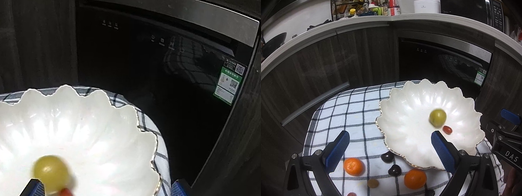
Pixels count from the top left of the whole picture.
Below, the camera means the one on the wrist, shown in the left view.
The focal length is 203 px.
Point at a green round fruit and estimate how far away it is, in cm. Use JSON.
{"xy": [51, 173], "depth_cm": 23.2}
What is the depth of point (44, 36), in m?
0.667
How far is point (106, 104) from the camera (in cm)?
30.9
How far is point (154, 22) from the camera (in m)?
0.412
